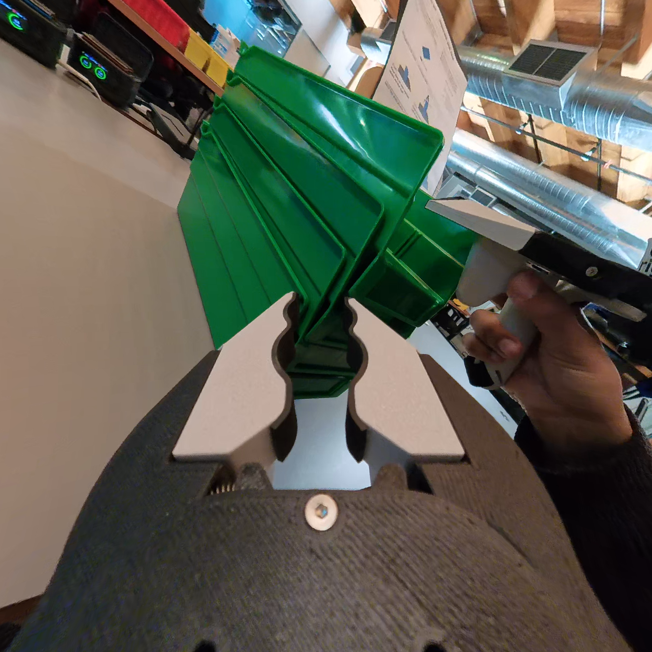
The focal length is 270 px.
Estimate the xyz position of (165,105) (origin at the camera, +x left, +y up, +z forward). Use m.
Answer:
(1.035, 1.425, 1.768)

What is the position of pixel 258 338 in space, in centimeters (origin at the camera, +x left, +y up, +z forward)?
(2.5, -0.5, 10.1)

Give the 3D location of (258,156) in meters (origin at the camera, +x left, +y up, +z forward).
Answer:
(0.050, 0.126, 0.204)

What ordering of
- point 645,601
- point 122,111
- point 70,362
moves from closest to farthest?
1. point 70,362
2. point 645,601
3. point 122,111

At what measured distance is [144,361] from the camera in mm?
174

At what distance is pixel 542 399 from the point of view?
217 millimetres

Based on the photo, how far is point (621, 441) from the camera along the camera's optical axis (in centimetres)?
20.6

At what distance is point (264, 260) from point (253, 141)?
4.19 inches

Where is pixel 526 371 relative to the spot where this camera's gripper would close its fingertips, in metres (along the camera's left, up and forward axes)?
(-0.159, -0.050, 0.064)

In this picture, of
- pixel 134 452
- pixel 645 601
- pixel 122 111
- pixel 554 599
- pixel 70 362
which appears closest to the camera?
pixel 554 599

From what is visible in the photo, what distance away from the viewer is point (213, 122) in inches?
10.89

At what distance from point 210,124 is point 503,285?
31.6cm

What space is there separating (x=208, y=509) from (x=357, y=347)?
67mm

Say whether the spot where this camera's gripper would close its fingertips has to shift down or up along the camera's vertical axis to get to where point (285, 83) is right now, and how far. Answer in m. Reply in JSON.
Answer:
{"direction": "up", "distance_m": 0.160}

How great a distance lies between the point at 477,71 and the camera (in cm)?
316.4

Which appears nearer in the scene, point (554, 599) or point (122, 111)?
point (554, 599)

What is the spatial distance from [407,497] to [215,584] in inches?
1.37

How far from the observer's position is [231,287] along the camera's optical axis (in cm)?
20.2

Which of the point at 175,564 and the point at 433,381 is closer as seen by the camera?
the point at 175,564

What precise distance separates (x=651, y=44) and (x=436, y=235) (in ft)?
12.896

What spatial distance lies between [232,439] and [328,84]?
196mm

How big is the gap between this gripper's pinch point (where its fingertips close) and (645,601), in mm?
293

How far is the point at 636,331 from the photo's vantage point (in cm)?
18.6

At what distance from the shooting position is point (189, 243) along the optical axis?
0.920ft

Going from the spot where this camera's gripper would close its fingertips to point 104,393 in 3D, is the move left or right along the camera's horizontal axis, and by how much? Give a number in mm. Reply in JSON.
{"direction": "left", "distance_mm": 118}

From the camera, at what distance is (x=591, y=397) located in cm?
19.3

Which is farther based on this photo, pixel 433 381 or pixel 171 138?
pixel 171 138
